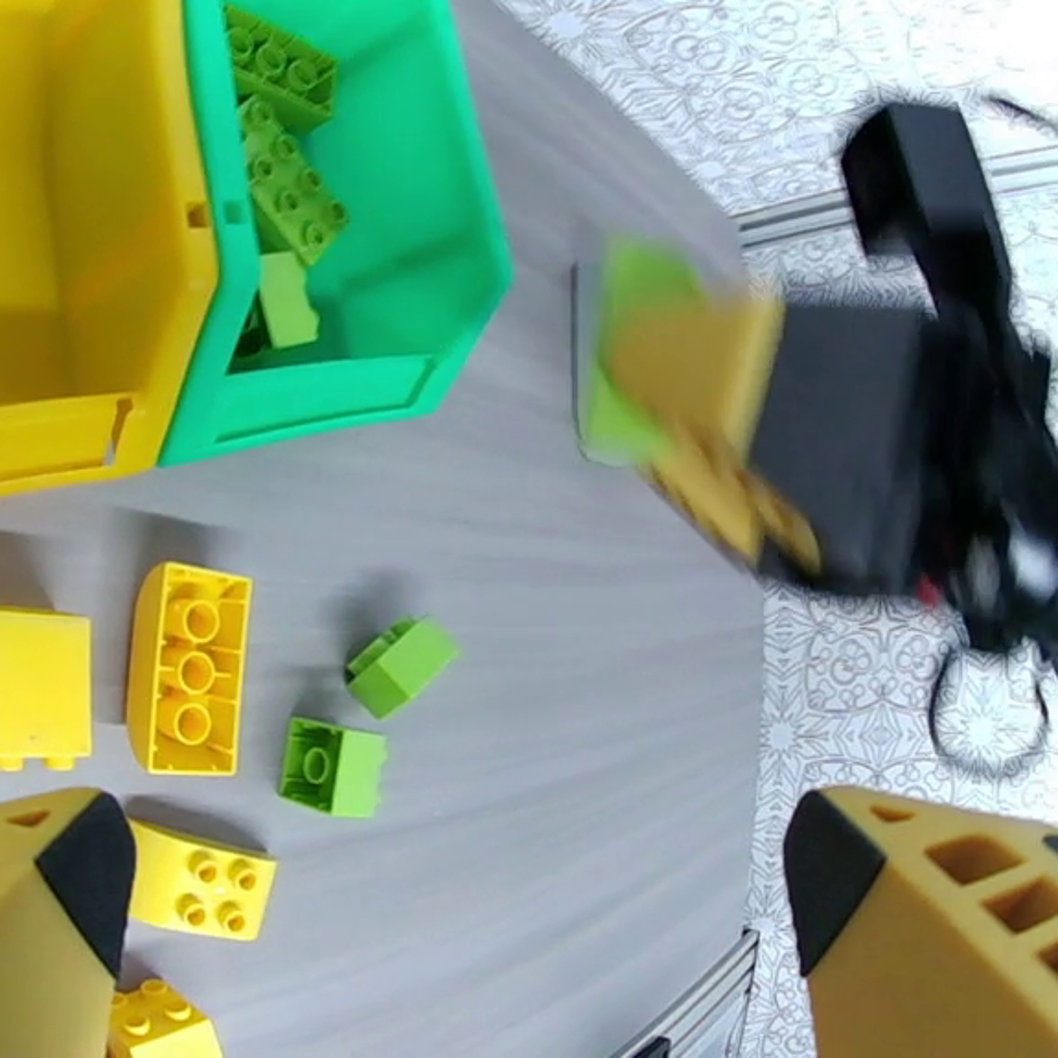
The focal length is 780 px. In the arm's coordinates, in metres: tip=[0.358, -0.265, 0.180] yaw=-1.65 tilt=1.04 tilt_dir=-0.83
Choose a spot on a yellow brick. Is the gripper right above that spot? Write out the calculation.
Yellow brick: at (30, 711)
Spot straight below the gripper: (49, 733)
Offset right in the image ≈ -0.005 m
Offset up in the image ≈ 0.006 m
Image right, in the arm's axes = (cos(yaw), sin(yaw)) = (cos(-1.65), sin(-1.65)) = (-0.079, -0.997)
Image up, in the arm's axes = (-sin(yaw), cos(yaw)) = (0.997, -0.079)
Move = offset right * image right + offset up * image up = -0.005 * (-0.079, -0.997) + 0.006 * (0.997, -0.079) = (0.006, 0.005) m
Target = tip + move = (0.358, -0.265) + (0.006, 0.005) = (0.364, -0.260) m
Length of the move = sqrt(0.006^2 + 0.005^2) = 0.008 m
Lined up (within 0.02 m)? 0.008 < 0.02, so yes
